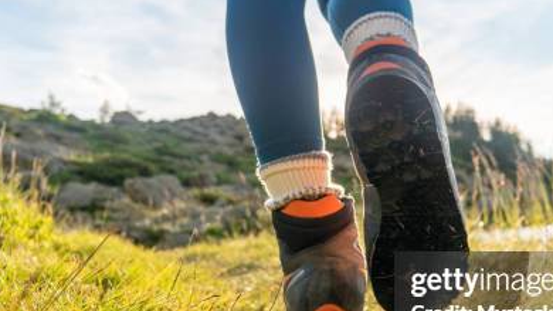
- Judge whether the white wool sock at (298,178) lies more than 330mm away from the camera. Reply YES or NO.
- YES.
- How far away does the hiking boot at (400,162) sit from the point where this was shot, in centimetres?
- Relative to the camera, the hiking boot at (400,162) sits at a depth of 71.6cm.
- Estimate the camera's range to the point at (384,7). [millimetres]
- Seen from the camera, the point at (384,7) lies at a depth of 760mm.
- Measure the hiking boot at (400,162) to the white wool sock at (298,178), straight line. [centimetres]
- The 3D distance between the hiking boot at (400,162) and the white wool sock at (298,178) comes to 11.8cm.
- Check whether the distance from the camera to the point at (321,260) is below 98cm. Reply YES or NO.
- YES.
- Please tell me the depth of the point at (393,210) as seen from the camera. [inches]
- From where the picture was taken, the point at (393,210) is about 28.1in away.
